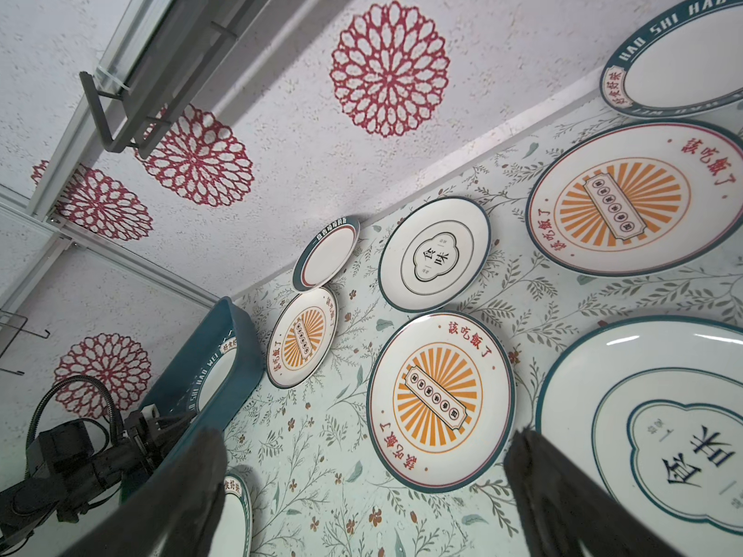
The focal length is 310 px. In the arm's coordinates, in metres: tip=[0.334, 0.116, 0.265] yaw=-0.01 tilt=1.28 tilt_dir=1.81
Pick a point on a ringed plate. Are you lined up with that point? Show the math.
Ringed plate: pixel (683, 434)
Spot straight below the gripper: (576, 516)
Gap right in the image ≈ 0.088 m
Gap up in the image ≈ 0.040 m
Image right, in the arm's axes = (cos(yaw), sin(yaw)) = (cos(-0.01), sin(-0.01)) = (1.000, -0.010)
Image up, in the arm's axes = (-sin(yaw), cos(yaw)) = (0.010, 1.000)
Move = gap right × image right + gap up × image up = 0.088 × (1.000, -0.010) + 0.040 × (0.010, 1.000) = (0.088, 0.039) m
New position = tip + move = (0.334, 0.116) + (0.088, 0.039) = (0.422, 0.155) m
Distance to move = √(0.088² + 0.039²) = 0.096 m
Lined up (within 0.02 m)? 0.096 ≥ 0.02, so no
